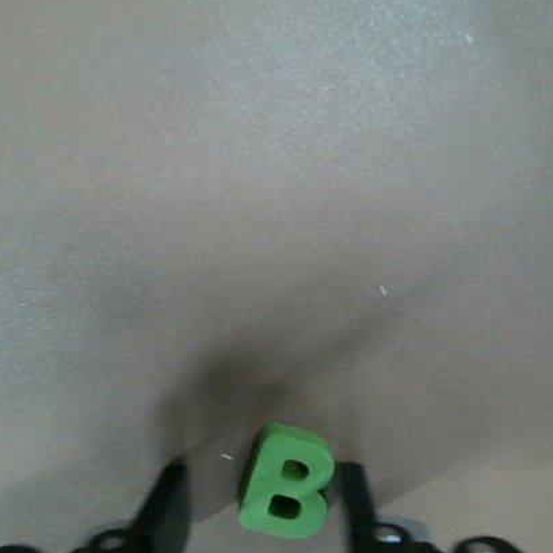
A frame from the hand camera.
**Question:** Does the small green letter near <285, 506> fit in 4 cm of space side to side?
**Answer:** yes

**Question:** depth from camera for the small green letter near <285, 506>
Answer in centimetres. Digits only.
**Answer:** 15.4

